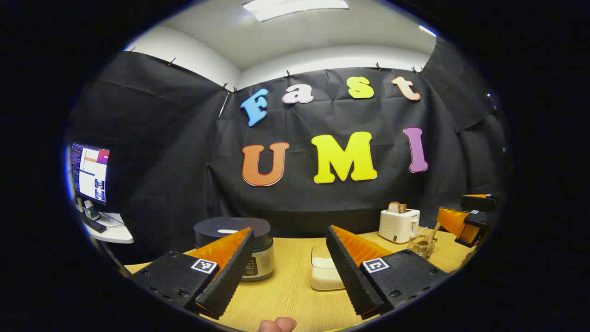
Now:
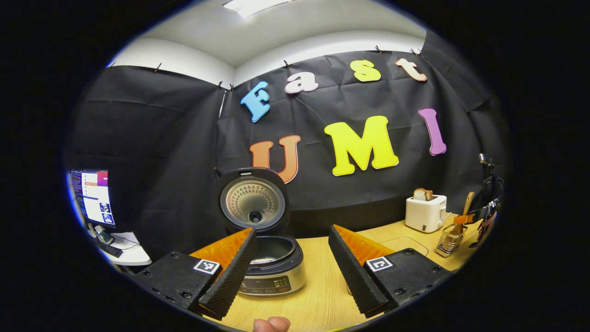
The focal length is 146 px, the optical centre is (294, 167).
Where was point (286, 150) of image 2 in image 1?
[274, 154]
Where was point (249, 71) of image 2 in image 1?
[253, 76]
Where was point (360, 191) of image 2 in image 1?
[337, 199]
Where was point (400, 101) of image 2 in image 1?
[388, 119]
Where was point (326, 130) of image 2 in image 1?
[313, 140]
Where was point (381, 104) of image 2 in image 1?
[368, 121]
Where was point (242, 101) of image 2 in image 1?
[242, 105]
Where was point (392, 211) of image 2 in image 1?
[366, 221]
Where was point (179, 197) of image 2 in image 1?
[170, 186]
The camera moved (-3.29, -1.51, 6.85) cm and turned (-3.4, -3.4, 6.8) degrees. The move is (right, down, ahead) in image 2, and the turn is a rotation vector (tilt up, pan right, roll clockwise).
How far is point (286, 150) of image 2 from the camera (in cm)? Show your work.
Same point in image 1: (274, 154)
Lens distortion: small
Without the rotation = (274, 154) rotated by (3.4, 3.4, -6.8) degrees = (281, 147)
Parallax in x = 281 - 286 = -5 px, too small to triangulate
Depth ≈ 78.9 cm
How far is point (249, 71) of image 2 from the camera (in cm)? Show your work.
Same point in image 1: (253, 76)
Lens distortion: too large to triangulate
Depth ≈ 154.2 cm
